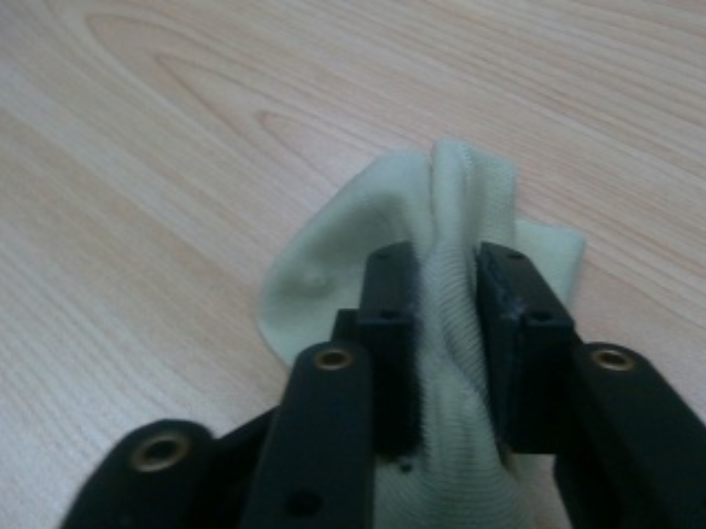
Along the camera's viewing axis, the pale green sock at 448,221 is 4.1 in out.
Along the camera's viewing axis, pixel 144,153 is 6.0 in out.
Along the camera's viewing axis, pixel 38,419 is 4.5 in out.
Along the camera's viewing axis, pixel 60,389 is 4.6 in out.
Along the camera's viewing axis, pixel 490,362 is 3.2 in out.
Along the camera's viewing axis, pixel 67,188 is 5.8 in out.
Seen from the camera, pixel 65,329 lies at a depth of 4.9 in.
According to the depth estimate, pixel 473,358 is 3.3 in from the camera.
